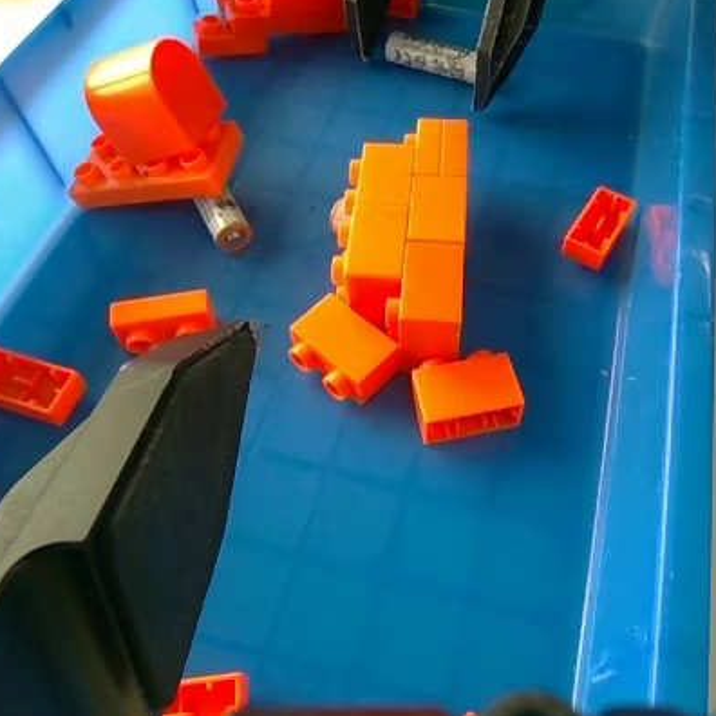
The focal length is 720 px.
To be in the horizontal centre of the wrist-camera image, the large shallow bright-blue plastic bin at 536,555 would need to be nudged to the left.
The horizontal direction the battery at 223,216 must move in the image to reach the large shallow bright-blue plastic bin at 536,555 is right.
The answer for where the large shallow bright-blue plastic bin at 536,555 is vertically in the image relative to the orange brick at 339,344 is down.
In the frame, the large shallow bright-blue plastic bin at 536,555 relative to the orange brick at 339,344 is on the right.
